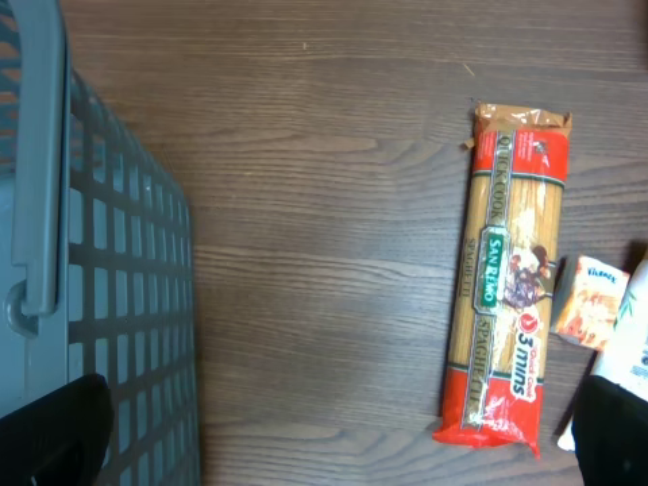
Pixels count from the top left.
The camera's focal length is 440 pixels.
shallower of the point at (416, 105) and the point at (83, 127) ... The point at (83, 127).
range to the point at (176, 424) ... 33.6 cm.
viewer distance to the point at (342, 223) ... 43.7 cm.
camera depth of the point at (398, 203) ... 43.5 cm.
